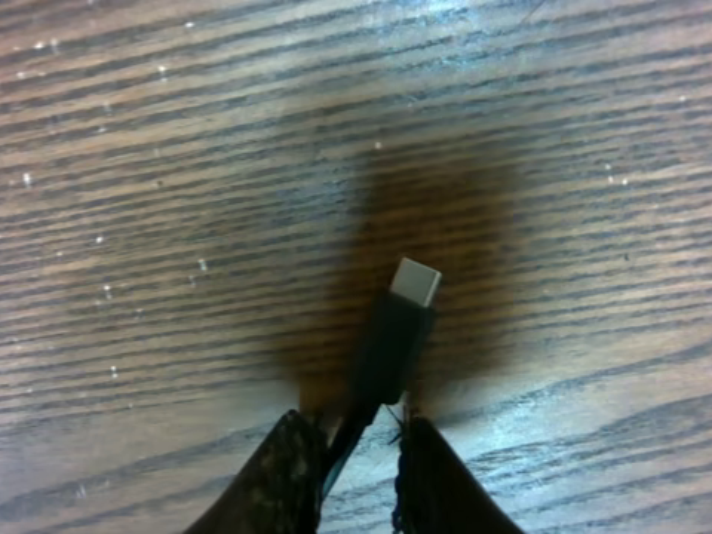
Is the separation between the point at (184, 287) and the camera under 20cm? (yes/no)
Yes

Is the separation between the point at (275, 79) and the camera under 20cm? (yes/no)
Yes

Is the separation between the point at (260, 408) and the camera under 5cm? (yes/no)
No

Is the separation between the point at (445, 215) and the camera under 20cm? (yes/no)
Yes

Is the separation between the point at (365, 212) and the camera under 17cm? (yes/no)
Yes

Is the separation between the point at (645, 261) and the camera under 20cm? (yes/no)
Yes

